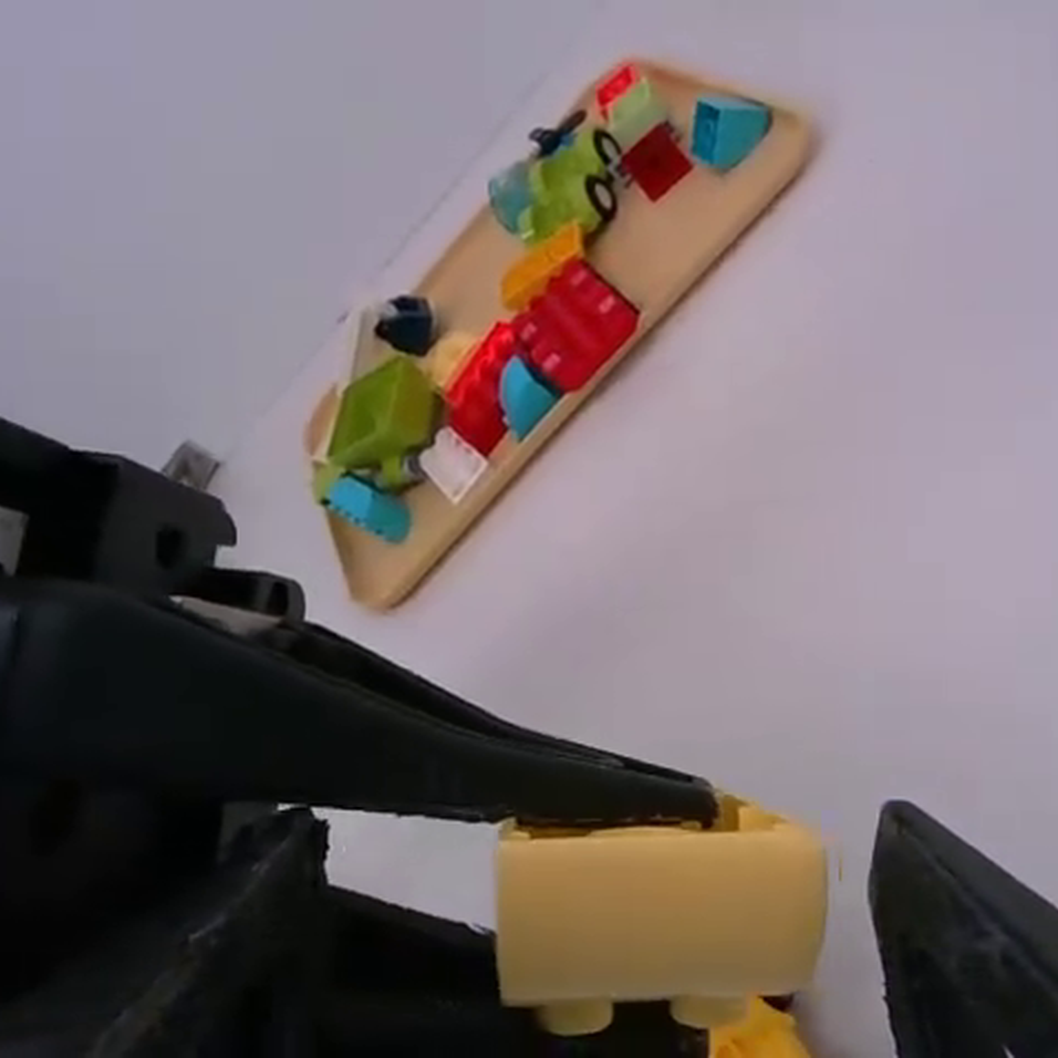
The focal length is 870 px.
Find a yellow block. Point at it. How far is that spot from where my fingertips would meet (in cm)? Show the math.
Where the fingertips would meet: pixel (600, 855), depth ≈ 9.5 cm
Yellow block: pixel (658, 913), depth ≈ 8.7 cm
Ahead = object depth − fingertip depth = 8.7 − 9.5 = -0.8 cm
Right of the fingertips ≈ 0.6 cm
Down from the fingertips ≈ 0.3 cm
Straight-line distance = √(ahead² + right² + down²) = √((-0.8)² + 0.6² + 0.3²) = 1.0 cm
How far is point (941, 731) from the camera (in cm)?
28.1
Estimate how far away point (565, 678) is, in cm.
40.3
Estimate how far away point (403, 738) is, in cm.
10.2
